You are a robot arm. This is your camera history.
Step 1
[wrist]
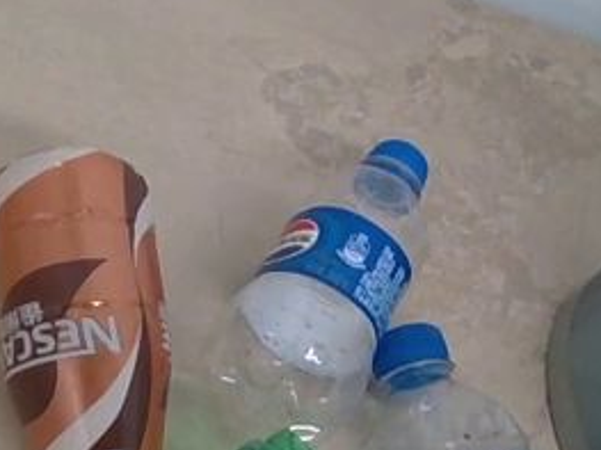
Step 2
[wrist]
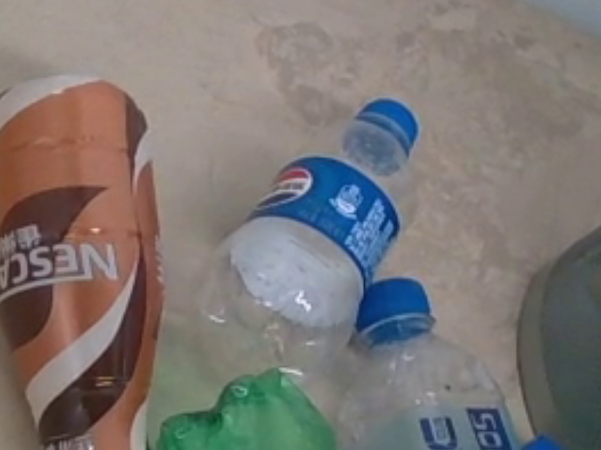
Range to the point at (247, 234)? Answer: 34.6 cm
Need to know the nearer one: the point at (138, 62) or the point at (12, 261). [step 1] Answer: the point at (12, 261)
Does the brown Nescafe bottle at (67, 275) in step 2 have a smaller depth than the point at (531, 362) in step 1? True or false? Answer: true
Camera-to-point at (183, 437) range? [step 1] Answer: 33.6 cm
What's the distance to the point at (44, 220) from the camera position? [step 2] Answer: 28.2 cm
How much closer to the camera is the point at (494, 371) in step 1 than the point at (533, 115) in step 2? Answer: 14.3 cm
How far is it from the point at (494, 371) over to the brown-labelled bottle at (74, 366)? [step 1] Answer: 23.0 cm
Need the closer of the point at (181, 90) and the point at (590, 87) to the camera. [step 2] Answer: the point at (181, 90)
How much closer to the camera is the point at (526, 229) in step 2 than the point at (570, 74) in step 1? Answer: 10.9 cm
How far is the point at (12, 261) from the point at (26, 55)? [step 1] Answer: 14.8 cm
